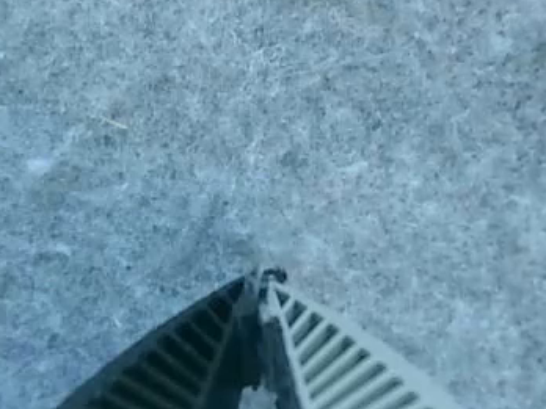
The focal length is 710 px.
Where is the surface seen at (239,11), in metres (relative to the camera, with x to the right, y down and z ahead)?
(-0.006, -0.037, 0.136)

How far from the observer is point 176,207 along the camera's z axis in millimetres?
135

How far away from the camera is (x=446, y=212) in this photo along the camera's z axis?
130 millimetres

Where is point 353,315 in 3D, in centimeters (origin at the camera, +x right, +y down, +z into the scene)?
(1.5, 2.0, 13.0)

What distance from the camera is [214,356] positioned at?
10.8 cm

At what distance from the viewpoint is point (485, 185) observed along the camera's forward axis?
0.130 metres

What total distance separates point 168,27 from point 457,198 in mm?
64

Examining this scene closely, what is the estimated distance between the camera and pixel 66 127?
137mm

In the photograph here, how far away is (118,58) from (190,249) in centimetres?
4.0

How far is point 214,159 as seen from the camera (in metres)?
0.135

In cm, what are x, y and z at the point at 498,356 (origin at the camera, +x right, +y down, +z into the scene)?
(4.1, 2.7, 12.8)

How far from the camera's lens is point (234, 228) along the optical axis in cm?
13.3

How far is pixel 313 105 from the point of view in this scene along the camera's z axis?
13.4 centimetres

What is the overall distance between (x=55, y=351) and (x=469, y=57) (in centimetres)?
9.6

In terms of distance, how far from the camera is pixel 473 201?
5.13 inches

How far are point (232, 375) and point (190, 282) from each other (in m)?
0.025
